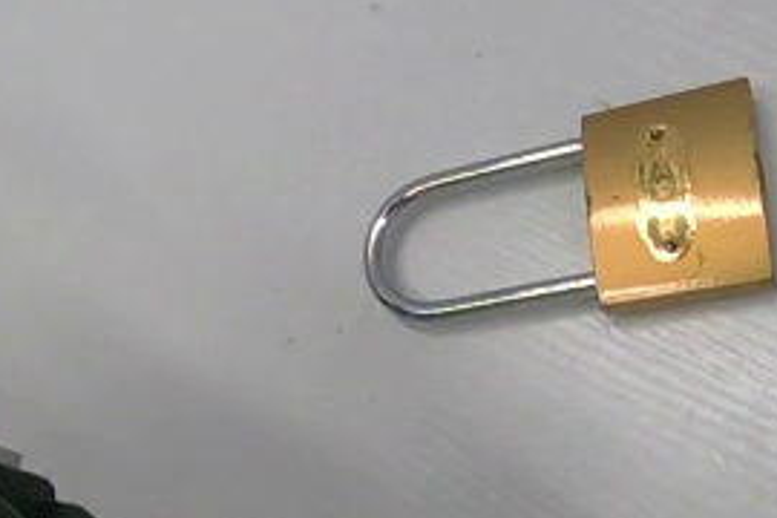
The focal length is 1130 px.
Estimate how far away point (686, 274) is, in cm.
29.1
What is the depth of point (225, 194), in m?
0.38
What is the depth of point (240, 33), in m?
0.39
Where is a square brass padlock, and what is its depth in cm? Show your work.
Pixel: (669, 165)
Edge pixels: (365, 243), (760, 181)
Size in the image = √((760 − 365)² + (243 − 181)²) = 400 px
Actual size ≈ 11.4 cm
Depth = focal length × actual size / size in the image = 1130 × 11.4 / 400 = 32.2 cm
